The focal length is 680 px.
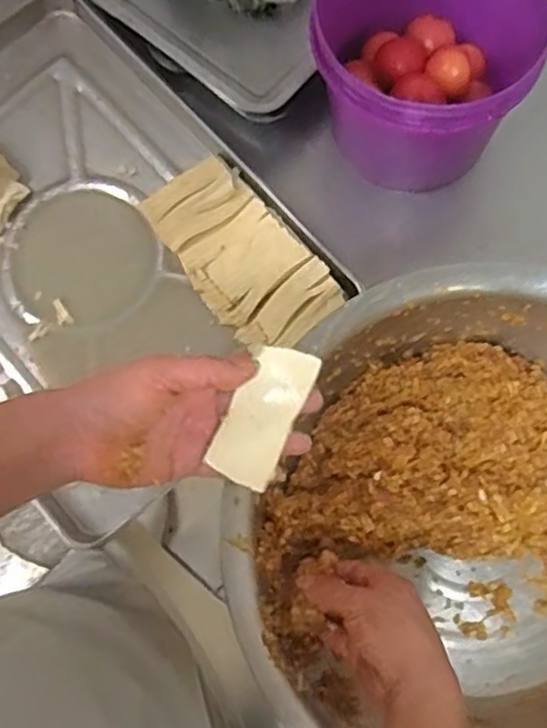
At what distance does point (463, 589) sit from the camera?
27.41 inches

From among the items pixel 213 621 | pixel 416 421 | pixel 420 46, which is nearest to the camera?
pixel 416 421

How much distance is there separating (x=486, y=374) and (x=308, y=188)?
0.334 m

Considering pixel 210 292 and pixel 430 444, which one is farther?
pixel 210 292

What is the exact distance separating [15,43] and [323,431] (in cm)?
60.8

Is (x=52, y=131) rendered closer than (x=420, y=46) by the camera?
No

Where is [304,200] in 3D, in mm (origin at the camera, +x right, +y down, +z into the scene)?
(42, -204, 854)

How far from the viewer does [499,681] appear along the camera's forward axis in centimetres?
67.0

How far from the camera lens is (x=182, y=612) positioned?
1035 mm

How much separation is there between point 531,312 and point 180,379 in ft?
1.207

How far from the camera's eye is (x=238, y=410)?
1.690 ft

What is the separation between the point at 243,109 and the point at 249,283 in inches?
7.54

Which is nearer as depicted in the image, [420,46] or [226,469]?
[226,469]

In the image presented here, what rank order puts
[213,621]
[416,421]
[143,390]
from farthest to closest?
1. [213,621]
2. [416,421]
3. [143,390]

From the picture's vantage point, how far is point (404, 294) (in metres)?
0.632

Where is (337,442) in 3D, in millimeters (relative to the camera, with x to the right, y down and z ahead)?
(64, 76, 655)

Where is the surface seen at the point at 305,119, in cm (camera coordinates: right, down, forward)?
(4.2, -29.4, 82.5)

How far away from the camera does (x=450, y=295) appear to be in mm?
636

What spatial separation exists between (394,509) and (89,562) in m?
0.563

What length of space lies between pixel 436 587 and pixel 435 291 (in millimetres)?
308

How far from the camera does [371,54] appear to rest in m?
0.774

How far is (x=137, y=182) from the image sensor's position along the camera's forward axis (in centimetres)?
82.8

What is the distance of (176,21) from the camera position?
0.839 m
